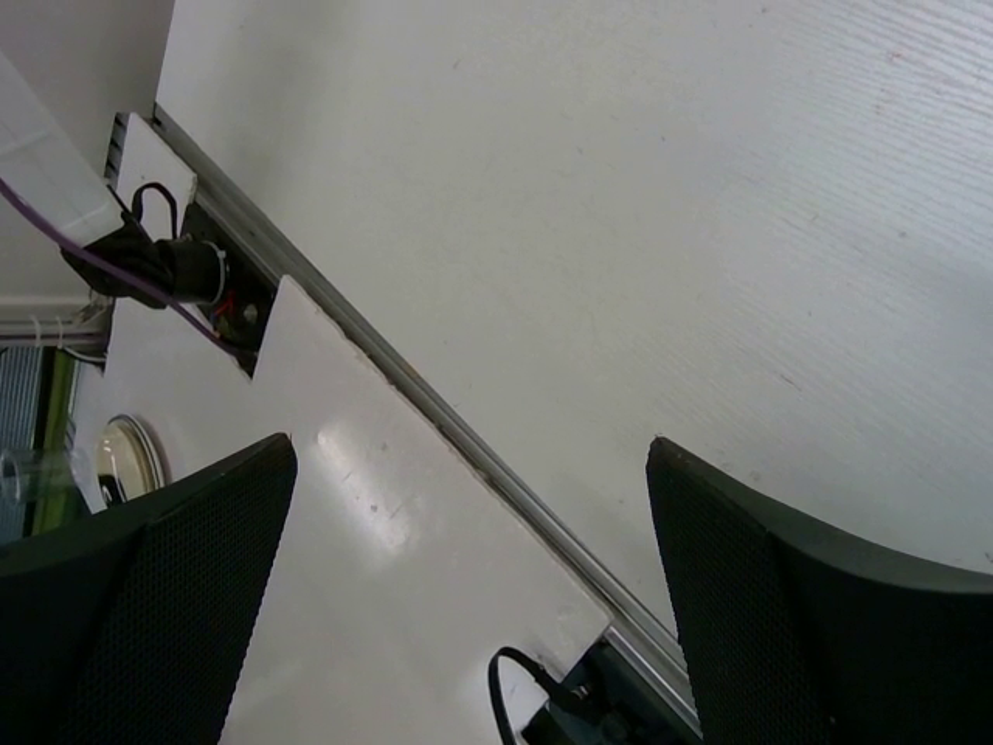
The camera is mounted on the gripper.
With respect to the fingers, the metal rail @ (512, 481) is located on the right.
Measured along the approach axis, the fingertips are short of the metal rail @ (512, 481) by 12.8 cm.
